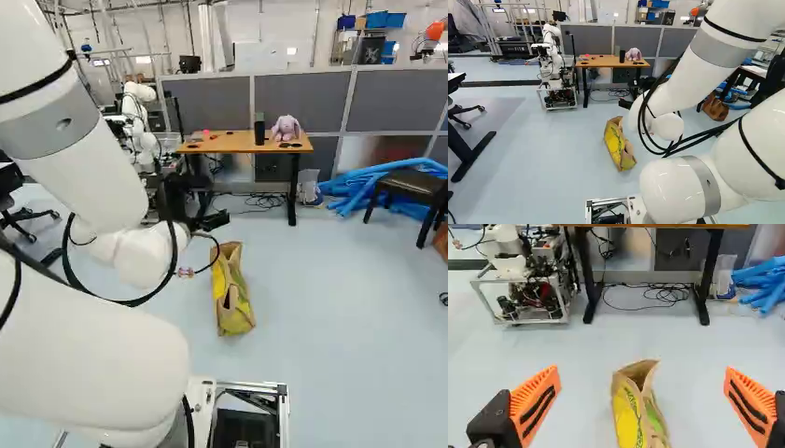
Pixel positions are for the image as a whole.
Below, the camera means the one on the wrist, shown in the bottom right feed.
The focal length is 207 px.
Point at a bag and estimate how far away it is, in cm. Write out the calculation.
Location: (629, 427)
Opposite edges: (617, 439), (666, 429)
Apparent span = √((666 - 617)² + (439 - 429)²) = 50 px
Real span ≈ 21.3 cm
Distance = focal length · real span / apparent span = 207 · 21.3 / 50 = 88.2 cm
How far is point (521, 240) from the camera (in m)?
1.140
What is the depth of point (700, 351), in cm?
133.8
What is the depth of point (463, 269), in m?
2.230
